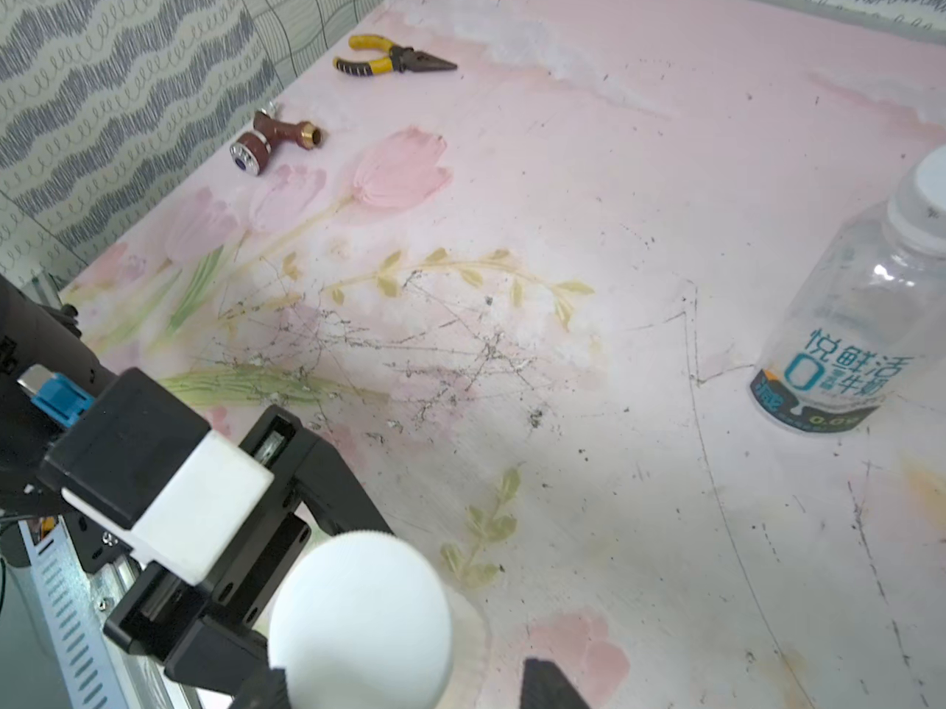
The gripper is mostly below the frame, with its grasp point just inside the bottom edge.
| the shorter bottle distance from fingertips | 26 centimetres |
| tip-to-white cap offset | left by 1 centimetre, up by 1 centimetre and forward by 0 centimetres |
